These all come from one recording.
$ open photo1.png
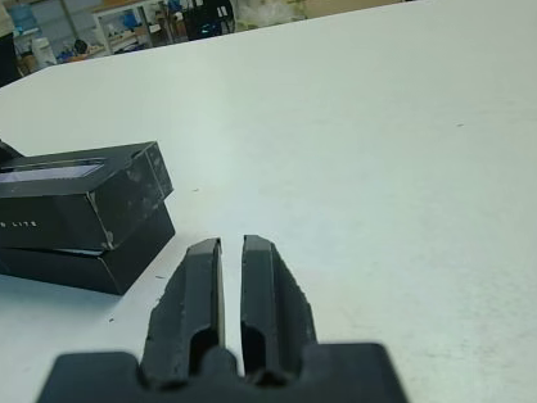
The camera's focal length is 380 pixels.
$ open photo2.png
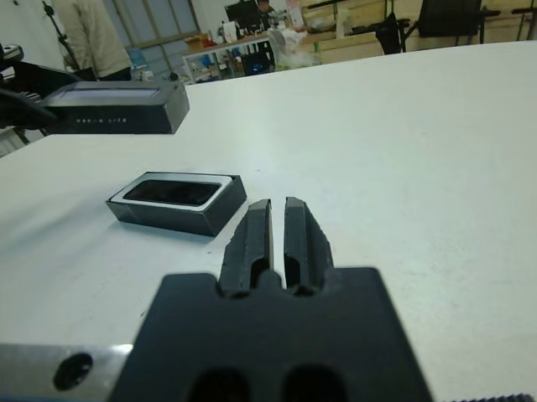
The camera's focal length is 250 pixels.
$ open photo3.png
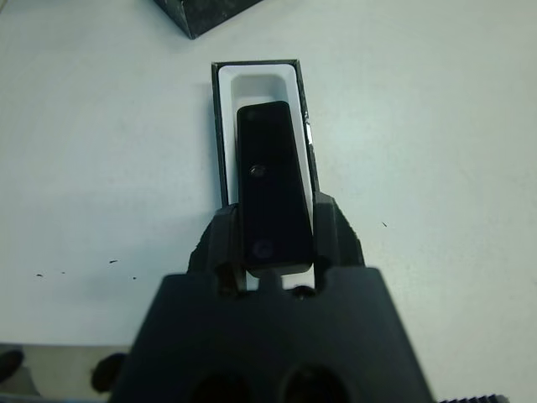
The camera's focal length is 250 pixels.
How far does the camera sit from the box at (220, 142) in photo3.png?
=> 5.0 inches
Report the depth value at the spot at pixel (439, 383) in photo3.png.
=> 5.4 inches
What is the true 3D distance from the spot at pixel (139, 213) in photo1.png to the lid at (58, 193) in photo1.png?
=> 1.3 inches
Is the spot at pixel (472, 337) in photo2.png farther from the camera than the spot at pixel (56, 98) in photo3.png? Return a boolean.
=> false
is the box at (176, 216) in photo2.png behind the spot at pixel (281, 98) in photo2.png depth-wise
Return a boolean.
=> false
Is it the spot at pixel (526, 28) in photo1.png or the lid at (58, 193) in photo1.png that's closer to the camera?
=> the lid at (58, 193) in photo1.png
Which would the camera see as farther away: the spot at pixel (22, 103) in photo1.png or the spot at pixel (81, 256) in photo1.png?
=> the spot at pixel (22, 103) in photo1.png
